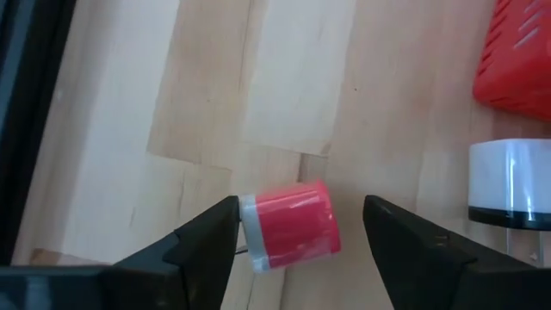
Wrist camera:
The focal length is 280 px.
[request] I'd like to know how much farther the white block @ (512,182) is than the surface at (472,255) from where the camera is.
[reply] about 4.2 cm
[request] depth from camera for the small pink block @ (291,225)
[reply] about 10.1 cm
[request] 6 cm — is the surface at (314,109) closer than that to the camera? (Y/N)
[reply] N
[request] Which of these is closer to the viewer: the surface at (246,198) or the surface at (103,18)?
[reply] the surface at (246,198)
[request] Estimate how far from the lens the surface at (1,78) is.
[reply] about 12.1 cm
[request] In this image, is the surface at (478,238) over 5.7 cm away from the camera? (Y/N)
[reply] Y
